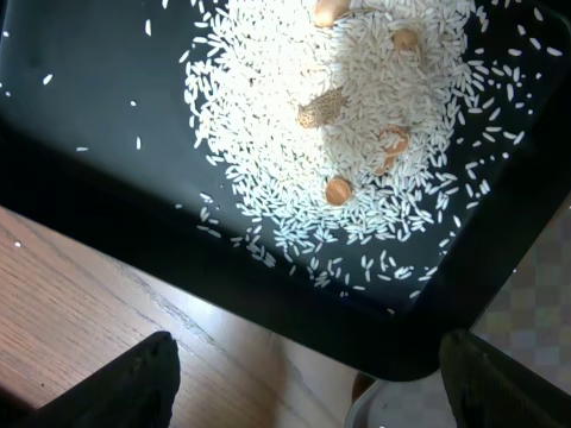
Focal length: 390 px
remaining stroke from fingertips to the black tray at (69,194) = 4.3 inches
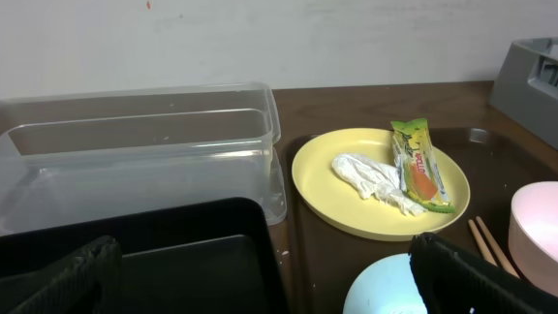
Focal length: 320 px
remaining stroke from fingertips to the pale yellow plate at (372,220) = 6.9 inches
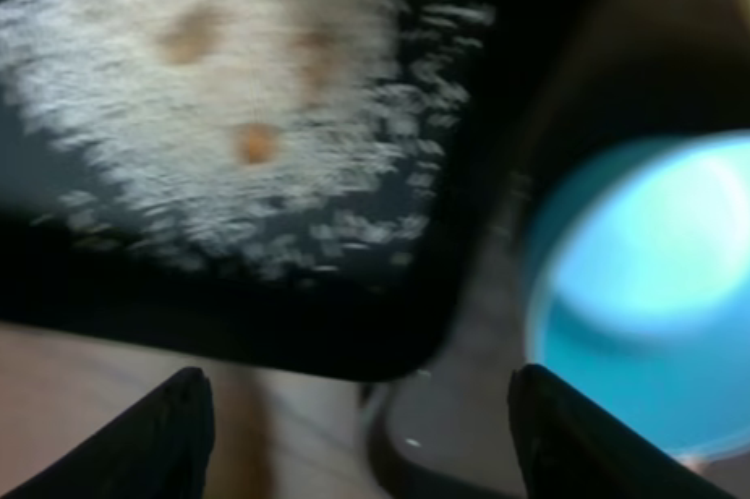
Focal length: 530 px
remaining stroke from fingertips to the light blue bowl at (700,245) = 4.5 inches
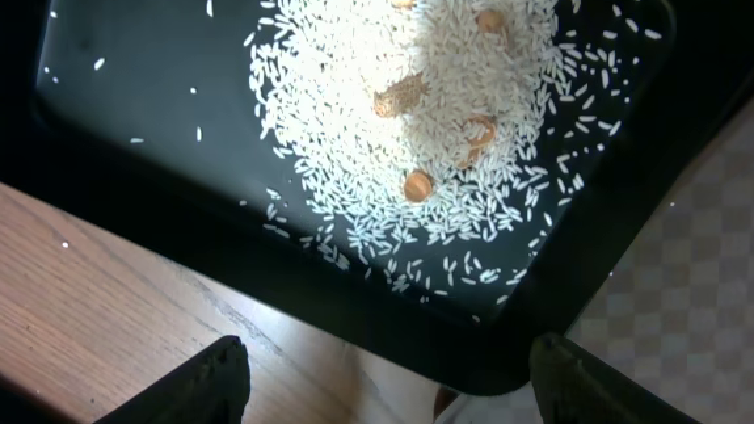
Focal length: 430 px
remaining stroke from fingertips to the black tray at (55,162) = 4.3 inches
